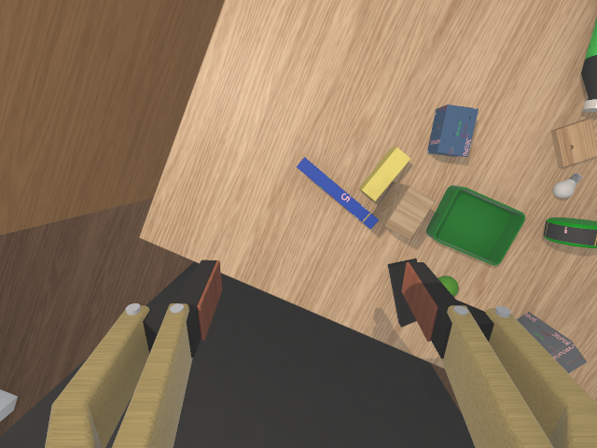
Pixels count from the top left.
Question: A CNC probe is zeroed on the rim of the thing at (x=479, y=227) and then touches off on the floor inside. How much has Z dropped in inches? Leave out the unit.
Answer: 1.4

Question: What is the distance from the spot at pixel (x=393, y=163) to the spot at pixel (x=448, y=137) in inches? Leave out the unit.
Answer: 3.5

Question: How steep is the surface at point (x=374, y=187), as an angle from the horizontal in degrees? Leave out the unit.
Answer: 0

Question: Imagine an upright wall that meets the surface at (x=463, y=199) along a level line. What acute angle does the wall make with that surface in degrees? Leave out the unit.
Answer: 90

